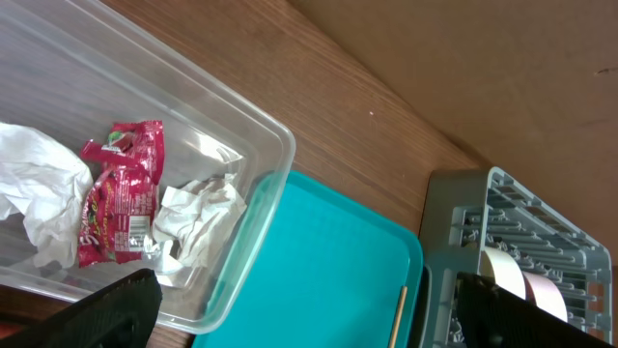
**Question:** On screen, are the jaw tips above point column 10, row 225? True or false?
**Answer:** False

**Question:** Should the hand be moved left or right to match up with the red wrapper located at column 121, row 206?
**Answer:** Left

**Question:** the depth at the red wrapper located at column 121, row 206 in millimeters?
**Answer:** 286 millimetres

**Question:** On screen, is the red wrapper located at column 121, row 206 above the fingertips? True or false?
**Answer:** True

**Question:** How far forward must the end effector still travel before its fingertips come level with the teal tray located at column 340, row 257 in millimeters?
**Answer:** 266 millimetres

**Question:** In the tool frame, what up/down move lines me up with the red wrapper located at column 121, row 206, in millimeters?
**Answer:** Down 79 millimetres

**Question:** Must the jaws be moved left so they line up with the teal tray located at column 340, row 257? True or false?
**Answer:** False

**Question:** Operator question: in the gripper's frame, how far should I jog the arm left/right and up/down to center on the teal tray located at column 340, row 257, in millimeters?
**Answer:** Right 42 millimetres; down 218 millimetres

